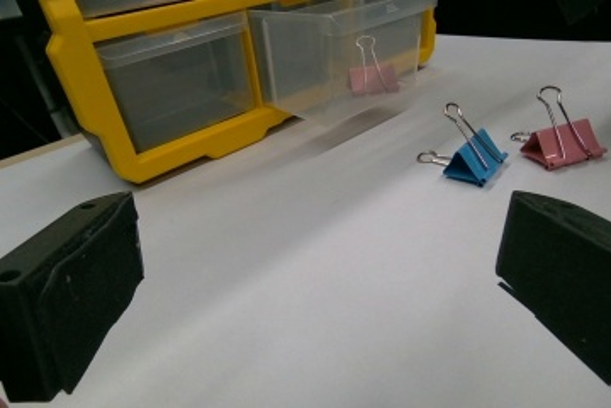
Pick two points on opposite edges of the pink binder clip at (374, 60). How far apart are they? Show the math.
True span ≈ 4.2 cm
Opposite edges: (374, 38), (374, 92)
Span in pixels = 92 - 38 = 54 px
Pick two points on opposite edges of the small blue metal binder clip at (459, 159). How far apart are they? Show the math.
True span ≈ 3.6 cm
Opposite edges: (450, 177), (476, 131)
Span in pixels = sqrt((476 - 450)^2 + (177 - 131)^2) = 53 px
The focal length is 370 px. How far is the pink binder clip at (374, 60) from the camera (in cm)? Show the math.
Distance from the camera = focal length * true span / span in pixels = 370 * 4.2 / 54 = 28.8 cm
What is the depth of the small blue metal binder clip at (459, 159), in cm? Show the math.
Distance from the camera = focal length * true span / span in pixels = 370 * 3.6 / 53 = 25.1 cm
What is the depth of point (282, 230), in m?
0.226
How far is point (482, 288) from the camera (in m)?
0.173
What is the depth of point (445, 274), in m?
0.183
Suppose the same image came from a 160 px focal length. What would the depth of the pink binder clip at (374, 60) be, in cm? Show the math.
Distance from the camera = focal length * true span / span in pixels = 160 * 4.2 / 54 = 12.4 cm
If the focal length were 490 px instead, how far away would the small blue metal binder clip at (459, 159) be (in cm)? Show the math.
Distance from the camera = focal length * true span / span in pixels = 490 * 3.6 / 53 = 33.3 cm
